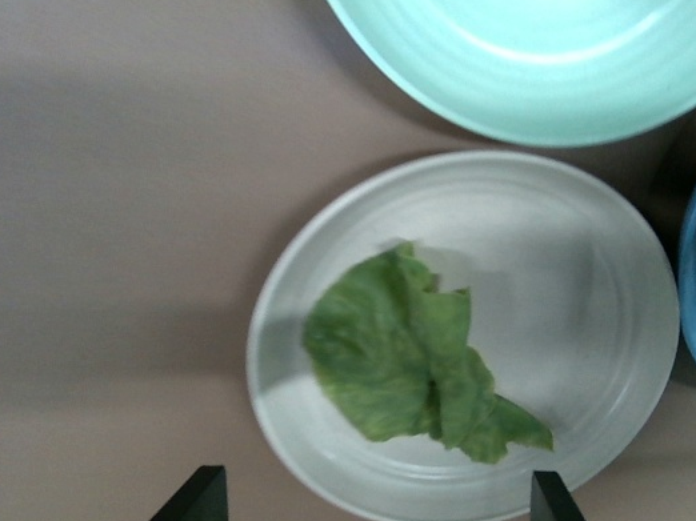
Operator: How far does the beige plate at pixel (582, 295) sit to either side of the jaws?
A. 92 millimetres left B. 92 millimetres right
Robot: B
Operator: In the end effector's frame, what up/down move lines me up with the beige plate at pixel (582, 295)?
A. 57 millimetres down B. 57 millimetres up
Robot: B
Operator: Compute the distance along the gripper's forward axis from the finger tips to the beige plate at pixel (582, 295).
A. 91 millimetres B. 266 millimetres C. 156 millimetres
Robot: A
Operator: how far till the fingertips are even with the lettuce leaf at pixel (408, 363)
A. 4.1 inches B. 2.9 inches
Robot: B
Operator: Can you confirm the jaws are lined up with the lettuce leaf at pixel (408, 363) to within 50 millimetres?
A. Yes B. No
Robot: A
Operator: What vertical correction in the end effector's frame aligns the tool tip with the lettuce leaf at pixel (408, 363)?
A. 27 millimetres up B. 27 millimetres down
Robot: A
